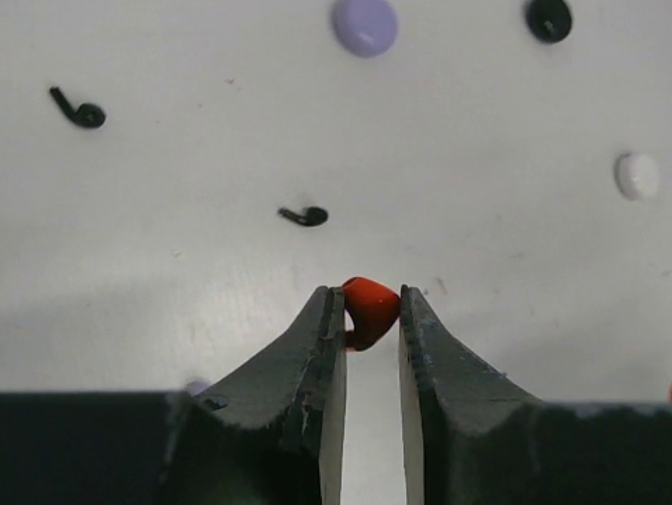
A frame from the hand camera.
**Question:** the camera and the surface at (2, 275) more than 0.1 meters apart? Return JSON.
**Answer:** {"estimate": true}

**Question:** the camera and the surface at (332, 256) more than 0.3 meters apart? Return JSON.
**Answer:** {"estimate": true}

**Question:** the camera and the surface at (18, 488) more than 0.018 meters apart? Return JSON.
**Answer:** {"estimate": true}

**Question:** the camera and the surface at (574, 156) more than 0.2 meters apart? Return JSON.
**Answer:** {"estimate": true}

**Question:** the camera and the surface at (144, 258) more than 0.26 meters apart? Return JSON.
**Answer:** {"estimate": true}

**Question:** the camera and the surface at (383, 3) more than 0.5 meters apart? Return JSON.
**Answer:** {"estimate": false}

